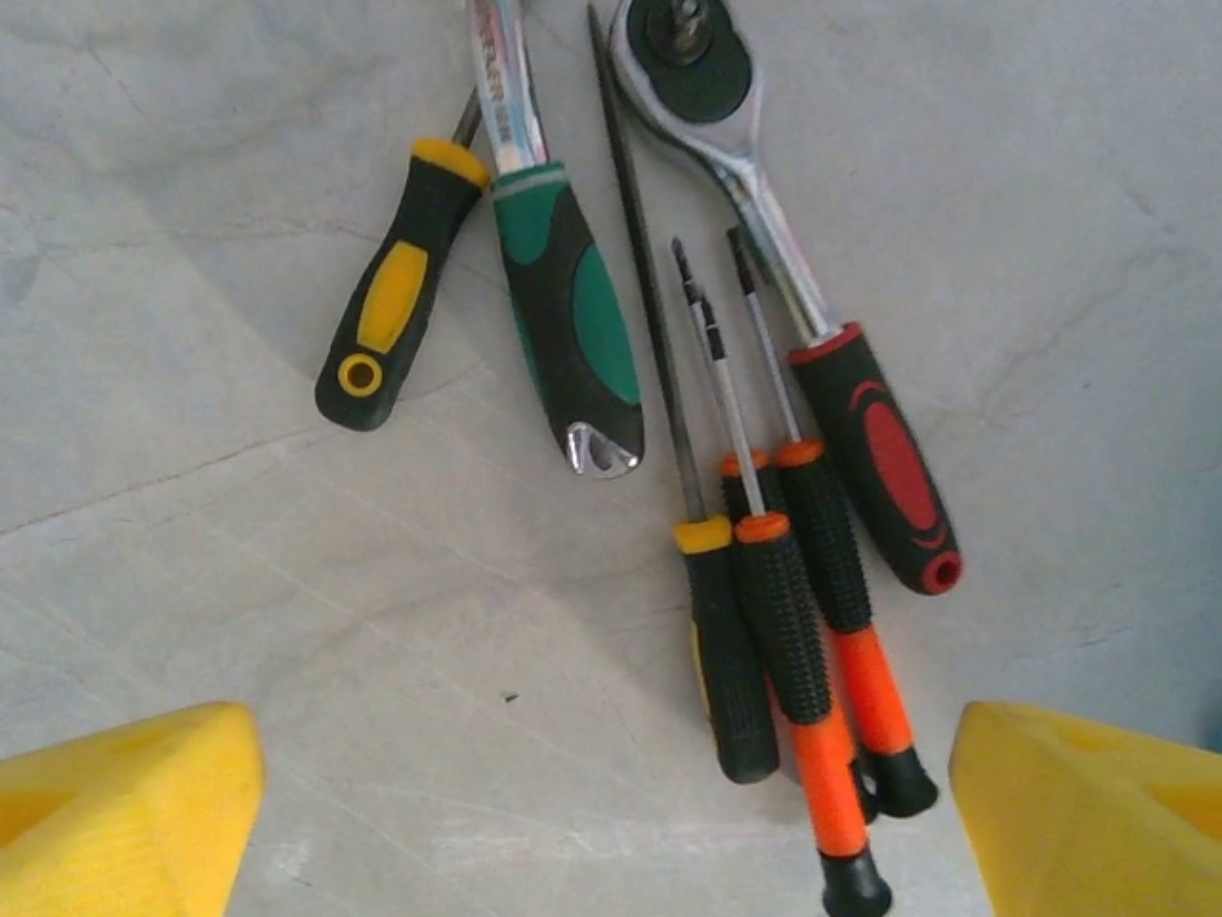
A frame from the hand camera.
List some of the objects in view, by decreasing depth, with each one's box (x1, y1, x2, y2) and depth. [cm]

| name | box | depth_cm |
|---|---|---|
| orange and black screwdriver | [727, 227, 938, 818] | 16.8 |
| orange and black screwdriver | [588, 6, 779, 783] | 16.4 |
| orange and black screwdriver | [672, 239, 892, 917] | 16.0 |
| ratchet wrench | [611, 0, 962, 594] | 15.2 |
| green and black tool | [468, 0, 645, 478] | 15.0 |
| yellow and black screwdriver | [315, 92, 491, 432] | 14.8 |

